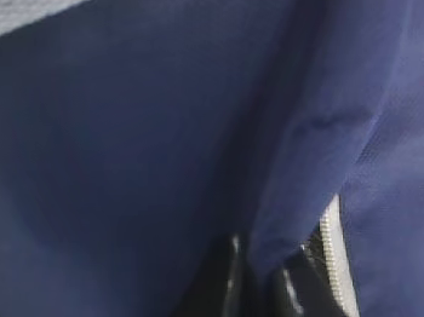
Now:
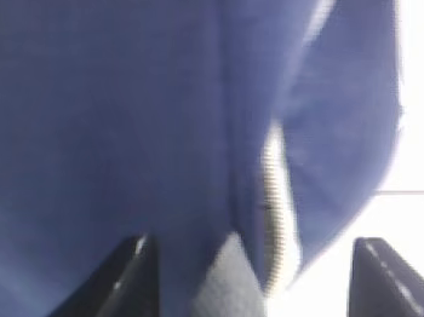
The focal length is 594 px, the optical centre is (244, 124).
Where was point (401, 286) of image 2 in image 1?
on the gripper
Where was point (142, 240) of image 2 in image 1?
on the gripper
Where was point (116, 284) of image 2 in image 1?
on the gripper
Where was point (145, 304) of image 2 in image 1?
on the gripper
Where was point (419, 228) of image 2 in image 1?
out of view
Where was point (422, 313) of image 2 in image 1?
on the gripper
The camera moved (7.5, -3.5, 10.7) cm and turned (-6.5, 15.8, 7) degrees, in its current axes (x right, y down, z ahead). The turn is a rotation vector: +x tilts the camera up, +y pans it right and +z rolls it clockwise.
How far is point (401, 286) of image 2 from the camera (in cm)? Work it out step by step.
In image 1: it moves with the camera, so can't triangulate
Estimated depth ≈ 9.6 cm
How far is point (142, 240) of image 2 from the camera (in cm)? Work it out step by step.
In image 1: it moves with the camera, so can't triangulate
Estimated depth ≈ 11.3 cm
